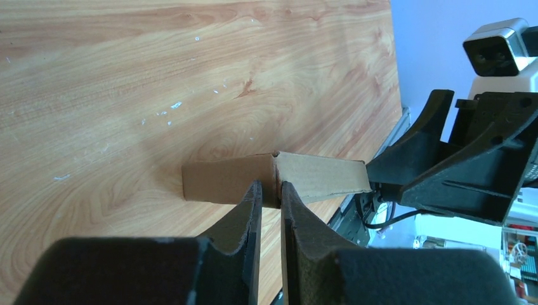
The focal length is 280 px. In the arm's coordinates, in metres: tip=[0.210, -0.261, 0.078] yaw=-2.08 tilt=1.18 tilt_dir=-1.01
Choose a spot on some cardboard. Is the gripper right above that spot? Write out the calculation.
Cardboard: pixel (325, 178)
Spot straight below the gripper: (233, 184)
Gap right in the image ~ 0.048 m
Gap up in the image ~ 0.004 m
Image right, in the arm's axes = (cos(yaw), sin(yaw)) = (cos(-2.08), sin(-2.08)) = (-0.487, -0.873)
Image up, in the arm's axes = (-sin(yaw), cos(yaw)) = (0.873, -0.487)
Move = gap right * image right + gap up * image up = 0.048 * (-0.487, -0.873) + 0.004 * (0.873, -0.487) = (-0.020, -0.044) m
Target = tip + move = (0.210, -0.261) + (-0.020, -0.044) = (0.190, -0.305) m
Distance to move = sqrt((-0.020)**2 + (-0.044)**2) = 0.048 m
Lined up (within 0.02 m)? 0.048 >= 0.02, so no
